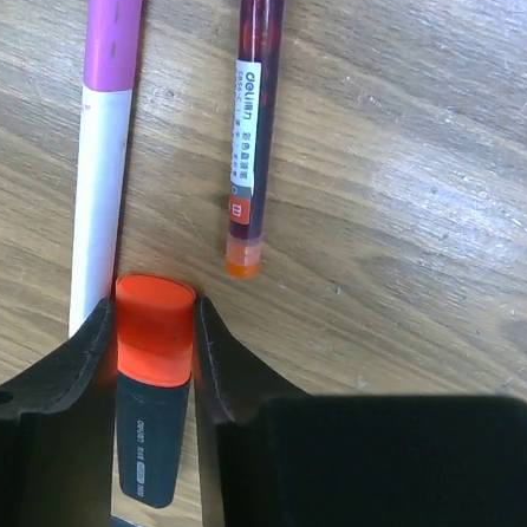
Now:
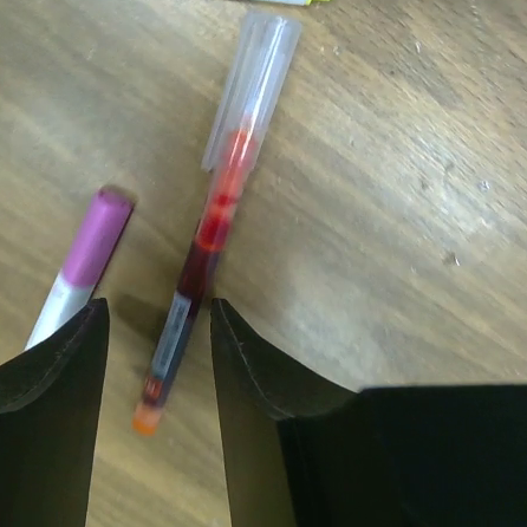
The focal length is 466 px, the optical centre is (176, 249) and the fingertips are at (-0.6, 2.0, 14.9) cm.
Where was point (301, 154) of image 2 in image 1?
out of view
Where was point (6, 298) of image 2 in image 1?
[40, 147]
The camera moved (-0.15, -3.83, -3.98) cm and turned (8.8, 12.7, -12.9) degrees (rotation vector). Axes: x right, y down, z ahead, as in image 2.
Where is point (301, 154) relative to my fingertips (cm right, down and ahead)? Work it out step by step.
Same point in image 1: out of view, so can't triangulate
Depth by eye ≈ 13.6 cm
Right of the camera = (x - centre x) * depth / focal length = (301 - 176) * 13.6 / 466 = 3.6 cm
Down from the camera = (y - centre y) * depth / focal length = (154 - 249) * 13.6 / 466 = -2.8 cm
From the fingertips = (right, down, depth) - fingertips = (3.6, -2.8, 13.6) - (-0.6, 2.0, 14.9) = (4.2, -4.8, -1.3) cm
Between the fingers? no
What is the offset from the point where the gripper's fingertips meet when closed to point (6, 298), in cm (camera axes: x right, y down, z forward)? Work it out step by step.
Same point in image 1: (40, 147)
Lens distortion: small
With the camera's turn undone = (40, 147) rotated by (-8.8, -12.7, 12.9) degrees = (-55, 173)
Disparity in y = 173 - 298 = -125 px
Pixels from centre = 173 - 249 = -76 px
Depth = (focal length * move down - pixels from centre * move ahead) / disparity = (466 * (-3.83) - (-76) * (-3.98)) / (-125) = (-1784.78 - 302.48) / (-125) = -2087.26 / (-125) = 16.7 cm
Right of the camera = (x - centre x) * depth / focal length = (6 - 176) * 16.7 / 466 = -6.1 cm
Down from the camera = (y - centre y) * depth / focal length = (298 - 249) * 16.7 / 466 = 1.8 cm
From the fingertips = (right, down, depth) - fingertips = (-6.1, 1.8, 16.7) - (-0.6, 2.0, 14.9) = (-5.5, -0.2, 1.8) cm
Between the fingers? no
